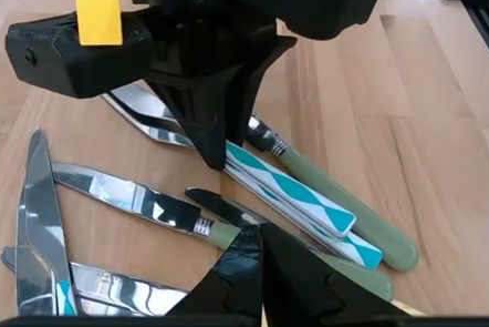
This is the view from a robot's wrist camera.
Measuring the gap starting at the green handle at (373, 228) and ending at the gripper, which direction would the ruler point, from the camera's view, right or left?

left

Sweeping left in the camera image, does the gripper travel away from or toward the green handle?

away from

